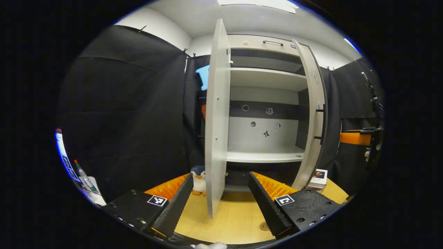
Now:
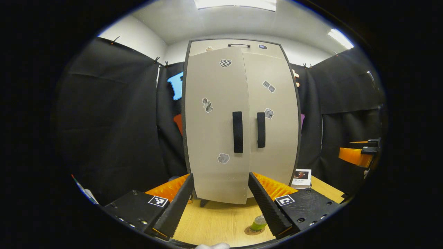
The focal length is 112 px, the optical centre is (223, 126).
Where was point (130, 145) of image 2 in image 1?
[152, 128]
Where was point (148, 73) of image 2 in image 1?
[176, 63]
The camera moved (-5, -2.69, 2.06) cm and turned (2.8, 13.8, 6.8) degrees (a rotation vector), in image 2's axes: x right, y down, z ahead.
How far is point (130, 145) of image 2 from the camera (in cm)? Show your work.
Match in image 1: (152, 128)
Lens distortion: too large to triangulate
Estimated depth ≈ 56.4 cm
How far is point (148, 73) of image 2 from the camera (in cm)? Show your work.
Match in image 1: (176, 63)
Lens distortion: too large to triangulate
Estimated depth ≈ 68.8 cm
